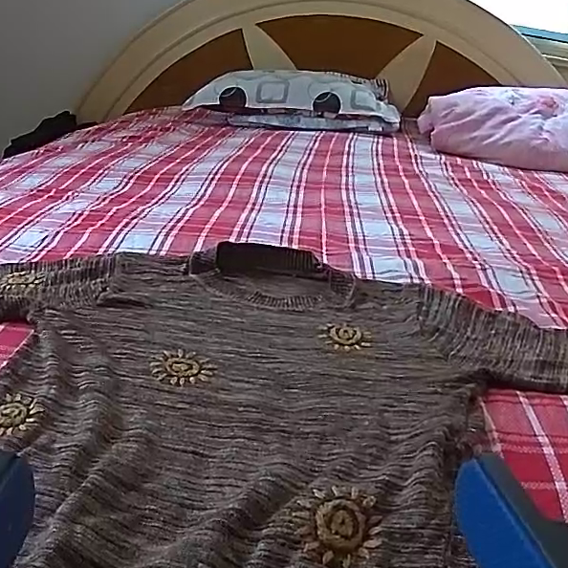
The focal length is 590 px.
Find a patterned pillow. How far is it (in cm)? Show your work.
Position in the image: (249, 98)
Edges: (192, 95), (390, 103)
Apparent size = √((390 - 192)² + (103 - 95)²) = 198 px
True size ≈ 58.3 cm
Depth = focal length · true size / apparent size = 590 · 58.3 / 198 = 173.7 cm
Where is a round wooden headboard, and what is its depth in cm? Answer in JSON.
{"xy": [398, 30], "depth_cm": 177.8}
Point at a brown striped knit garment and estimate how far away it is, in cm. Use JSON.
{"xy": [244, 431], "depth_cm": 41.6}
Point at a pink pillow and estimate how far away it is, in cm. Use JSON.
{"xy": [535, 129], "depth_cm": 141.4}
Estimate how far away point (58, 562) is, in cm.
28.6
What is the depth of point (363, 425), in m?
0.414
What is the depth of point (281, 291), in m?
0.646
